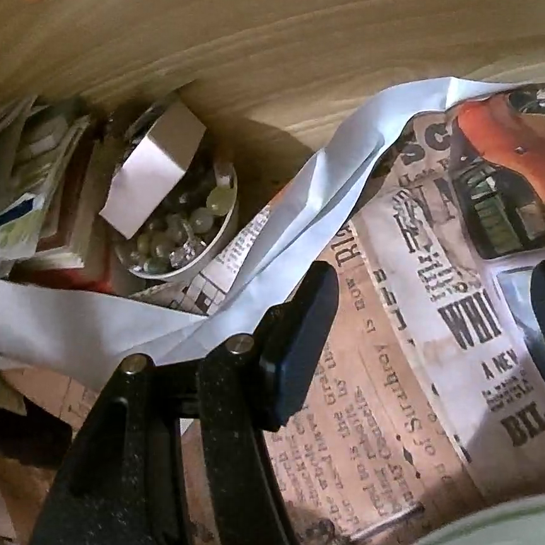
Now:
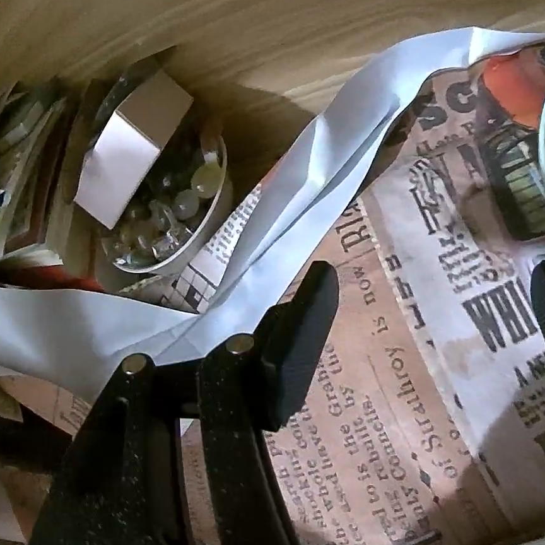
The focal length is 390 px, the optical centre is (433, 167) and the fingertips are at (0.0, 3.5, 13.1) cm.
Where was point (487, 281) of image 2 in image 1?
[458, 292]
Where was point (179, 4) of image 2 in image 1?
[201, 44]
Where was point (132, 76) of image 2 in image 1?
[158, 103]
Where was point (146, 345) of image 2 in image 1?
[156, 344]
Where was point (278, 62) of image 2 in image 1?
[283, 100]
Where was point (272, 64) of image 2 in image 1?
[278, 101]
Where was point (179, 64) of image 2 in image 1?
[195, 96]
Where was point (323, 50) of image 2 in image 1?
[323, 92]
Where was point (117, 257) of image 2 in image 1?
[132, 264]
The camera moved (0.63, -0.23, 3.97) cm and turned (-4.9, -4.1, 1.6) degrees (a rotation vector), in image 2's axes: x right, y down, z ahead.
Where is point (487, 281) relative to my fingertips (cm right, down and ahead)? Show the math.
Match in image 1: (458, 292)
Lens distortion: small
With the camera's turn undone = (458, 292) rotated by (4.9, 4.1, -1.6) degrees = (488, 256)
Disparity in y = 256 - 281 = -25 px
Pixels from centre = 256 - 167 = 89 px
Depth = (focal length * move down - pixels from centre * move ahead) / disparity = (390 * (-0.23) - 89 * 3.97) / (-25) = (-89.7 - 353.33) / (-25) = -443.03 / (-25) = 17.7 cm
Right of the camera ≈ 2.5 cm
Down from the camera ≈ 5.4 cm
Offset = (right, down, depth) - fingertips = (2.5, 5.4, 17.7) - (0.0, 3.5, 13.1) = (2.5, 1.9, 4.6) cm
Between the fingers? no
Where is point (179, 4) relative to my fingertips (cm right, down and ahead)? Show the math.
Match in image 1: (201, 44)
Lens distortion: too large to triangulate
Depth by eye ≈ 16.9 cm
Right of the camera ≈ -14.1 cm
Down from the camera ≈ -9.0 cm
Offset = (right, down, depth) - fingertips = (-14.1, -9.0, 16.9) - (0.0, 3.5, 13.1) = (-14.1, -12.5, 3.8) cm
Between the fingers? no
